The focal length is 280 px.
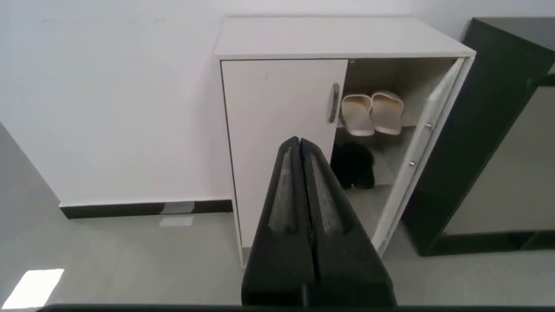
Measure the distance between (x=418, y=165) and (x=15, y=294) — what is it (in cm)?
119.5

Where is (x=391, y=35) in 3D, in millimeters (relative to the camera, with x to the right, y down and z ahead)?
(232, -255, 571)

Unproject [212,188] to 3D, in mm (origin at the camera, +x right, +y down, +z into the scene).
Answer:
(-229, 101, 1009)

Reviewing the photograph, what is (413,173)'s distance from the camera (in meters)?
0.697

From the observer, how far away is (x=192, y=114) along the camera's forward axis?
805 mm

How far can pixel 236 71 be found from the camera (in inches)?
19.33

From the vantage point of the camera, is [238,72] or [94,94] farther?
[94,94]

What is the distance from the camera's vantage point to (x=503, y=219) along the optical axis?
83.9cm

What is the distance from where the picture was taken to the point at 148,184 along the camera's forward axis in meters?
0.970

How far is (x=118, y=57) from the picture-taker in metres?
0.685

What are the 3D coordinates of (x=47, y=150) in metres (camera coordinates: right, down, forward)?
(-0.693, -0.030, 0.841)

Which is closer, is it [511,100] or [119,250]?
[511,100]

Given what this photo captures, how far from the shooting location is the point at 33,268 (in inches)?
35.07

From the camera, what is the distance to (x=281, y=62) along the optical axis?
1.603 ft

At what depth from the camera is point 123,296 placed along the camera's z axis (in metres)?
0.829

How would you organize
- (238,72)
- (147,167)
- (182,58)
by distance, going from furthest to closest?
(147,167) > (182,58) > (238,72)

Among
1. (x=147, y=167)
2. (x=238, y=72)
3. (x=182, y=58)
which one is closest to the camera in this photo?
(x=238, y=72)

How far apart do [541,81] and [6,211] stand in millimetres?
1634

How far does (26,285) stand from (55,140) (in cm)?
45.4

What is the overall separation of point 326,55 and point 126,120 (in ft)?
1.982

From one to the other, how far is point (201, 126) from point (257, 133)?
31.1 centimetres

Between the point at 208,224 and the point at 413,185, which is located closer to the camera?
the point at 413,185

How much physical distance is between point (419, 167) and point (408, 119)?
0.120m
